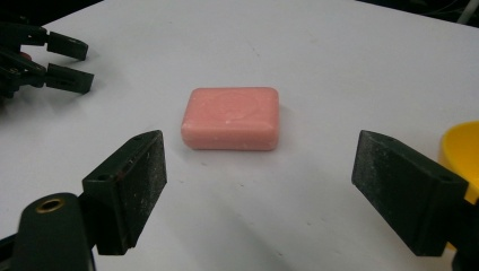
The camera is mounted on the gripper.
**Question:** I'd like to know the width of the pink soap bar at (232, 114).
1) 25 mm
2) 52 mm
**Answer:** 2

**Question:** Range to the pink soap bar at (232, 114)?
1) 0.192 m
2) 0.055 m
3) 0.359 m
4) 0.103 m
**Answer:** 1

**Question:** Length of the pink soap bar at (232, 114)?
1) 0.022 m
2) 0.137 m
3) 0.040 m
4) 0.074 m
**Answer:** 4

